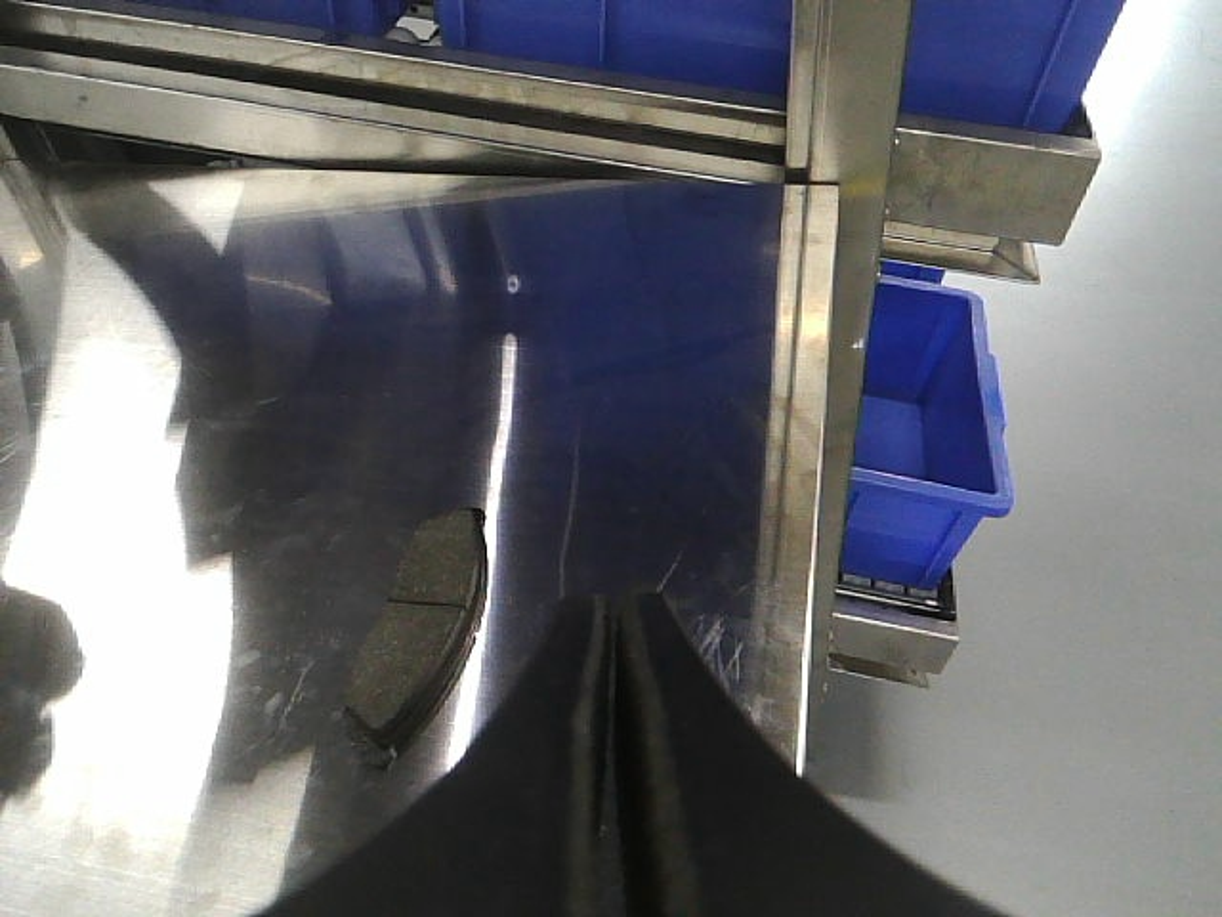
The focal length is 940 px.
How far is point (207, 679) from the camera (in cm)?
36.5
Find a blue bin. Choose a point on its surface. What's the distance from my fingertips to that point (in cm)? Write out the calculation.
Where the fingertips would meet: at (608, 662), depth ≈ 12.0 cm
Blue bin: at (919, 348), depth ≈ 121.8 cm
Forward = object depth − fingertip depth = 121.8 − 12.0 = 109.8 cm
Right of the fingertips ≈ 40.1 cm
Down from the fingertips ≈ -13.2 cm
Total distance = √(forward² + right² + down²) = √(109.8² + 40.1² + (-13.2)²) = 117.6 cm
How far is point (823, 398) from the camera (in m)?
0.46
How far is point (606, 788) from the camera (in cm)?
10.8
